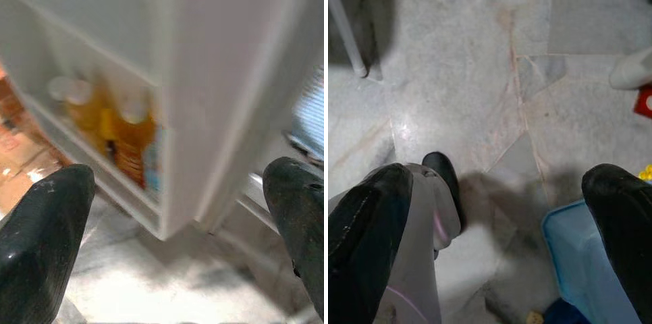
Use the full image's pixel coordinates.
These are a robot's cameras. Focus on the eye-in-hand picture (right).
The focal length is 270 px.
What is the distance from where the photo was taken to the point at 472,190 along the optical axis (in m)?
0.61

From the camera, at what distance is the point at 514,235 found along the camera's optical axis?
0.63 metres

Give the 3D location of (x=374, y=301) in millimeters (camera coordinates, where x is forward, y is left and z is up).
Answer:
(69, 30, -36)

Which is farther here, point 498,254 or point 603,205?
point 498,254

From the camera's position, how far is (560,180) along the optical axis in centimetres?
63.6

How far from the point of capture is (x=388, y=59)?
0.57 metres

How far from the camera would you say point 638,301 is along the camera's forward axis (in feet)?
0.25

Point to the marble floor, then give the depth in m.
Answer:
(470, 81), 0.597 m

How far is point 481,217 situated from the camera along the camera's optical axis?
0.62 meters

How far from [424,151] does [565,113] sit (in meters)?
0.33

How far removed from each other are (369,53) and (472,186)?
0.36 meters

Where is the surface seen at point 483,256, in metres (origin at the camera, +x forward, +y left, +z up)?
(0.627, 0.015, -0.215)

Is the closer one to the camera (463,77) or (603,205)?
(603,205)

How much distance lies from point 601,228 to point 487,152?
52.2 cm

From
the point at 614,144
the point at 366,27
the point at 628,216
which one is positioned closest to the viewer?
the point at 628,216

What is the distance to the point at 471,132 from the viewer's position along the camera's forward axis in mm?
603

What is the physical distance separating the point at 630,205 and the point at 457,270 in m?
0.60

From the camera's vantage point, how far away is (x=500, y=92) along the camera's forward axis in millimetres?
606
